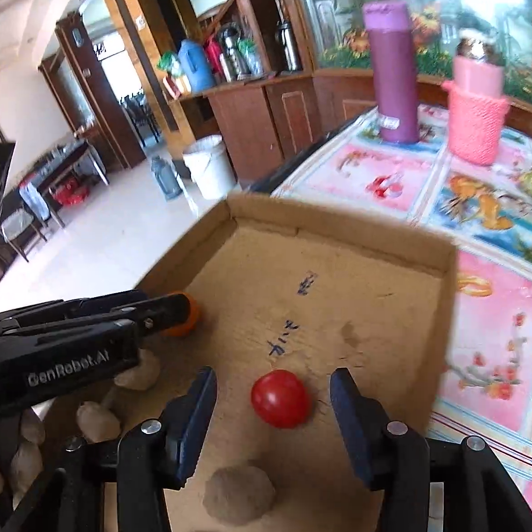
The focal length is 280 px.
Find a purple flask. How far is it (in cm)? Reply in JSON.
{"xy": [397, 97], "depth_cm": 26.5}
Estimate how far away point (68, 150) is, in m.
2.363
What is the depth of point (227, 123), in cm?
133.8
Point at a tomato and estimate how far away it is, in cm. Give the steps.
Pixel: (279, 398)
Edge pixels: (257, 414), (304, 386)
Size in pixels = √((304 - 257)² + (414 - 386)²) = 55 px
True size ≈ 2.8 cm
Depth = focal length × true size / size in pixels = 280 × 2.8 / 55 = 14.3 cm
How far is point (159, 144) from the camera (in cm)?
322.9
